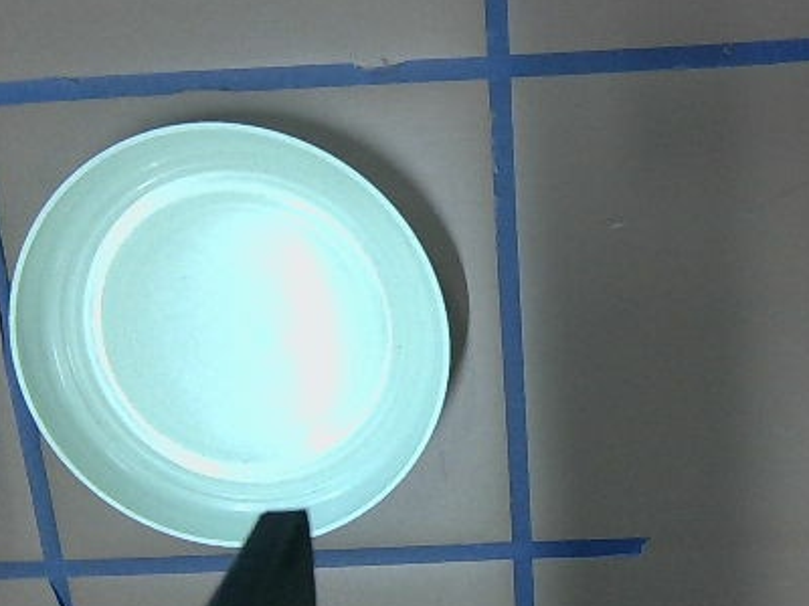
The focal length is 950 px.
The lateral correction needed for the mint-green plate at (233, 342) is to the left.
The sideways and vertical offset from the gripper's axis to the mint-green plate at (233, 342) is 15.5 centimeters to the left and 3.7 centimeters down.
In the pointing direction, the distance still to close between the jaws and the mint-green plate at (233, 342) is 28.1 centimeters.
